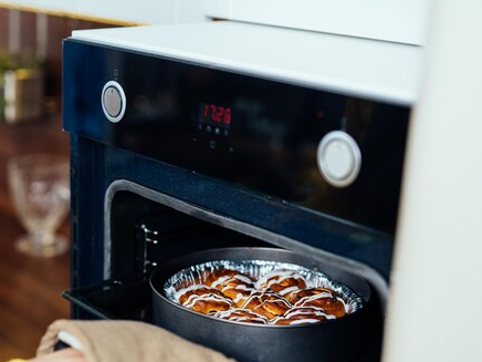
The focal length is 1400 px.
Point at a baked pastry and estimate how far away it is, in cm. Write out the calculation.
Location: (261, 298)
Edges: (177, 291), (354, 307)
Size in pixels = √((354 − 177)² + (307 − 291)²) = 178 px
Physical size ≈ 21.2 cm
Depth = focal length × physical size ÷ size in pixels = 1400 × 21.2 ÷ 178 = 166.7 cm
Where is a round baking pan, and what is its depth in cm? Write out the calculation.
Location: (265, 338)
Edges: (153, 296), (363, 338)
Size in pixels = √((363 − 153)² + (338 − 296)²) = 214 px
Physical size ≈ 23.5 cm
Depth = focal length × physical size ÷ size in pixels = 1400 × 23.5 ÷ 214 = 153.7 cm
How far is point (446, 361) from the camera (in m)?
1.31
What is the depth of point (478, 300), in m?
1.28
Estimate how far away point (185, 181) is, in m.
1.64
